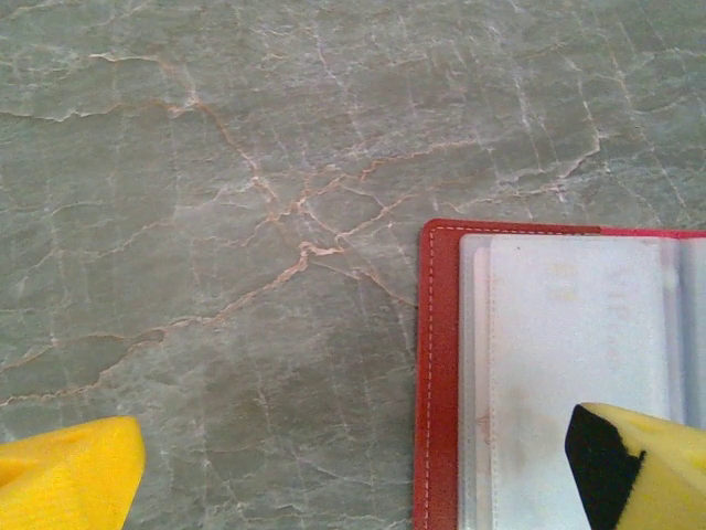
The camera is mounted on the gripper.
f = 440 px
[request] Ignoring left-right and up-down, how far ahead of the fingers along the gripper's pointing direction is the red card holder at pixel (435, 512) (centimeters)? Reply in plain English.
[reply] The forward offset of the red card holder at pixel (435, 512) from the gripper's fingertips along the gripper's axis is 2.0 centimeters.
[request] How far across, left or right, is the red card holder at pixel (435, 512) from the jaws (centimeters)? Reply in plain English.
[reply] The arm's lateral step to align the jaws with the red card holder at pixel (435, 512) is 2.6 centimeters right.
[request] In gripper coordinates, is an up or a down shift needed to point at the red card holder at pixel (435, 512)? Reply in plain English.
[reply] In the tool frame, the vertical direction toward the red card holder at pixel (435, 512) is down.
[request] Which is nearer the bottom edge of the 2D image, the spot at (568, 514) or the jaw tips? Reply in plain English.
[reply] The spot at (568, 514) is nearer the bottom of the 2D image than the jaw tips.
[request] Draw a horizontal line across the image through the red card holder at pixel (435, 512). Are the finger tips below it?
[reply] No.
